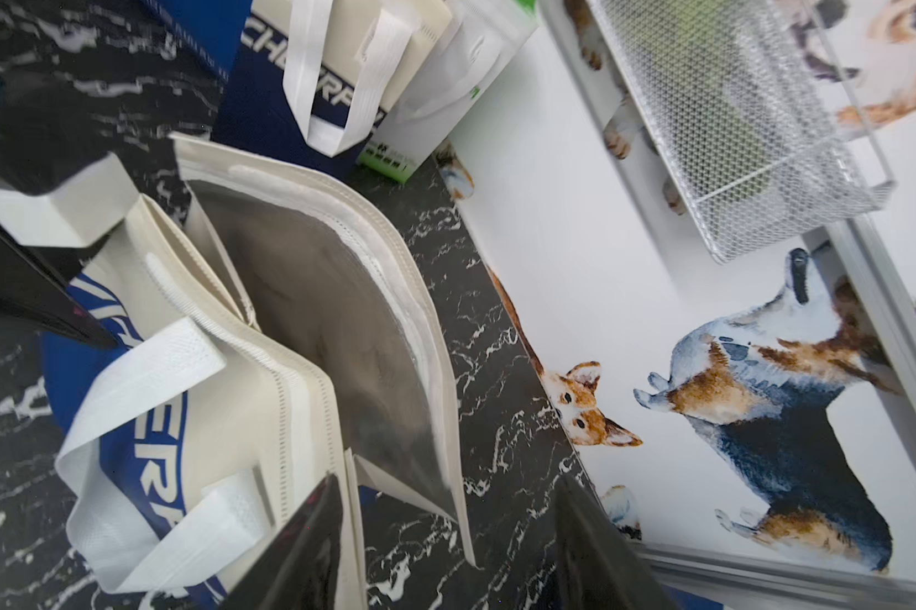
the white handle at (125, 405) distance from lens: 14 cm
the white handle at (125, 405) horizontal side vs hand: left
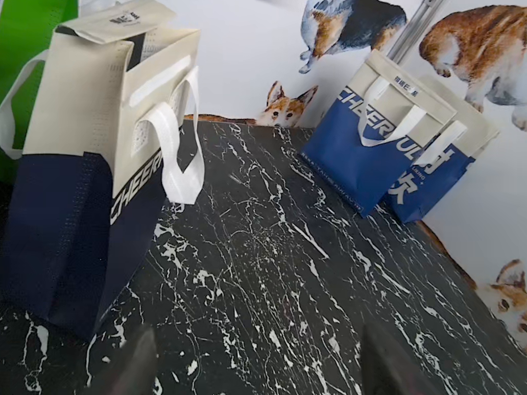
the takeout bag at (100, 145) distance from lens: 24 cm
the takeout bag at (100, 145) horizontal side vs hand: left
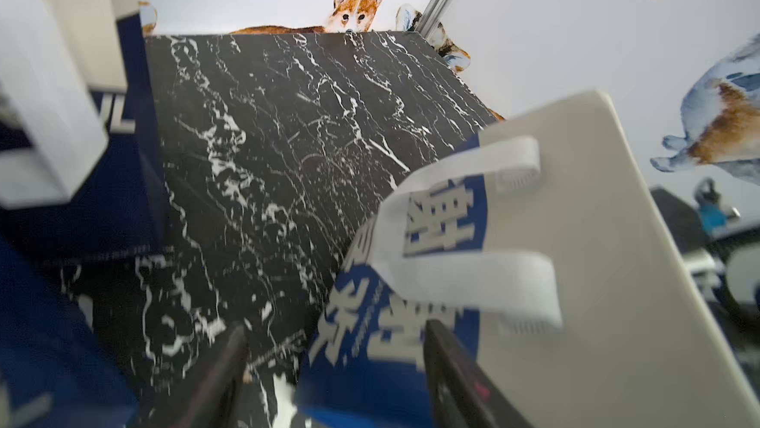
the flat white woven handle at (461, 278) distance from lens: 15 cm
the flat white woven handle at (461, 278) horizontal side vs hand: right
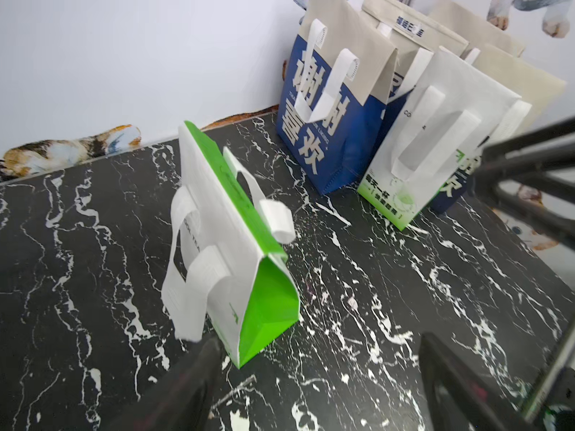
the green-and-white takeout bag at (226, 231) distance from lens: 16 cm
the green-and-white takeout bag at (226, 231) horizontal side vs hand: left
